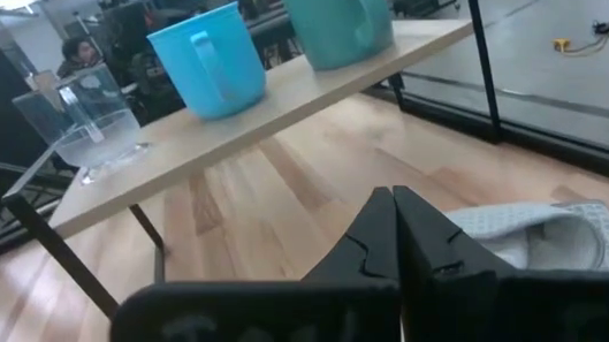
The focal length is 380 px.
Could you tell me the width of the blue mug seen at column 207, row 57?
Answer:
81 mm wide.
Which is closer: the grey cloth, the blue mug seen at column 207, row 57?
Answer:
The grey cloth is closer.
Work out how far the teal mug seen at column 330, row 4 is from the camera's viewpoint.
Answer:
Depth: 342 mm.
